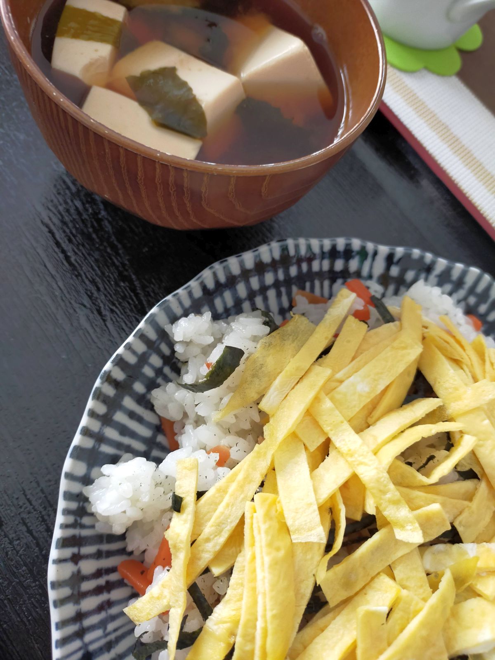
Q1. From the image, estimate how long the kombu strip in soup at pixel (170, 101) really is.
[A] 1.3 cm
[B] 5.1 cm
[C] 2.6 cm
A1. [C]

Q2. What's the distance from my viewpoint to the green flower-shaped coaster?
[A] 33.0 cm
[B] 65.4 cm
[C] 16.7 cm
[D] 8.4 cm
A2. [A]

Q3. How much is the width of the wakame seaweed piece at pixel (265, 133) (centimetres)?
A3. 1.8 cm

Q4. What's your best estimate of how long the tofu cube at pixel (190, 71) is?
[A] 3.7 cm
[B] 6.3 cm
A4. [A]

